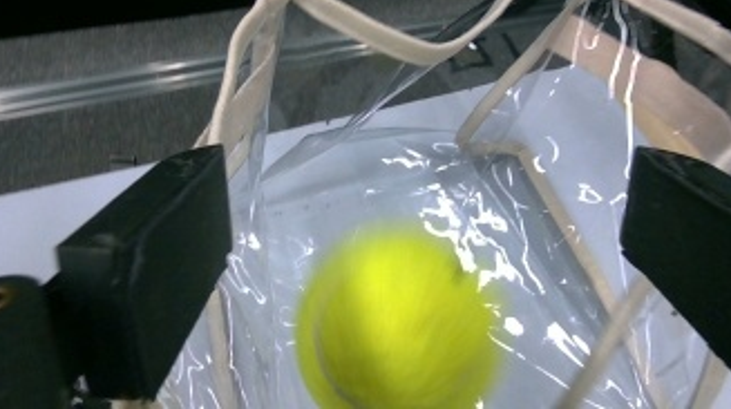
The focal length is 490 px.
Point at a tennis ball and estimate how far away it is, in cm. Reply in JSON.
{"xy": [394, 345], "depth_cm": 29.8}
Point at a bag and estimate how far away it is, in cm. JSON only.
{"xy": [470, 148], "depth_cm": 37.2}
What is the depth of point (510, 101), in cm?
40.2
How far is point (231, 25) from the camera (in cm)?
133.7
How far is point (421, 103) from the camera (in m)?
0.394
